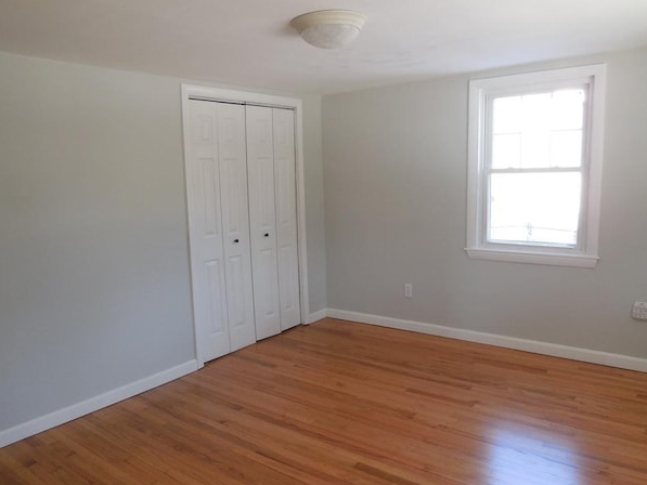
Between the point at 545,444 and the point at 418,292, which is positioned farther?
the point at 418,292

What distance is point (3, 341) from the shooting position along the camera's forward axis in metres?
2.80

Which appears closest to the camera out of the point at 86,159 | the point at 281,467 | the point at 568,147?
the point at 281,467

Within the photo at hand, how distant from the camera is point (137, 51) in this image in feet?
9.46

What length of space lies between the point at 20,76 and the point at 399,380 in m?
3.14

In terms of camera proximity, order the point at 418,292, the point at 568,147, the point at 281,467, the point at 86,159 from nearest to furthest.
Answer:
the point at 281,467, the point at 86,159, the point at 568,147, the point at 418,292

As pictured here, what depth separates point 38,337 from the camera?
9.66 feet

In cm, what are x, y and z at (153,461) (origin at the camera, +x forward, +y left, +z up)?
(264, 93, -120)

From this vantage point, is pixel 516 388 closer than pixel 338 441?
No

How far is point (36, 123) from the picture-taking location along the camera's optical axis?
2.90 meters

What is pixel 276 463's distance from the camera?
259 cm

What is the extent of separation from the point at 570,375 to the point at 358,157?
2.60 metres

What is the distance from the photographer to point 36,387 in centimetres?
295

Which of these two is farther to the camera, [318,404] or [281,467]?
[318,404]

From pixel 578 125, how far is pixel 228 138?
2.73m

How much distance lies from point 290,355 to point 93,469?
1840 millimetres

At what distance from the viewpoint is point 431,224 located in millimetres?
4399

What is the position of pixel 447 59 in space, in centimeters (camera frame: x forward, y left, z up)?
(347, -87, 129)

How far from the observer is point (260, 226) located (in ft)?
14.5

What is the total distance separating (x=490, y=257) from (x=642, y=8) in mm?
2086

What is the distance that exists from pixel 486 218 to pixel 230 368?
2464mm

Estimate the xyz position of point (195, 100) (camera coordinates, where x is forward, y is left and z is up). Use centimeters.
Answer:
(380, 100, 111)

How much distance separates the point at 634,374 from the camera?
139 inches
